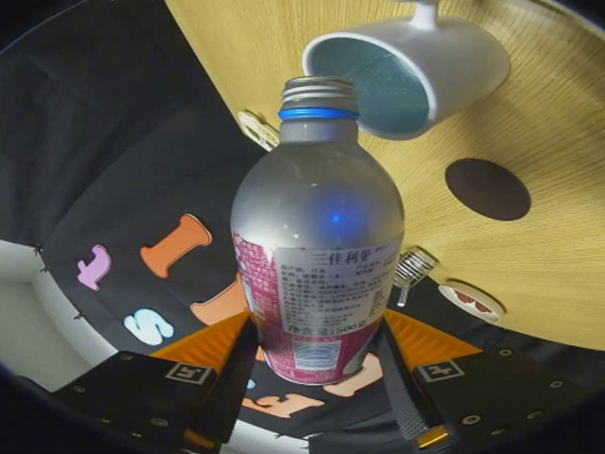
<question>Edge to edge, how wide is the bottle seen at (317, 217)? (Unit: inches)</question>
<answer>2.3 in.</answer>
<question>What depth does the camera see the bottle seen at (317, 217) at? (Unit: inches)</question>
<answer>3.0 in.</answer>
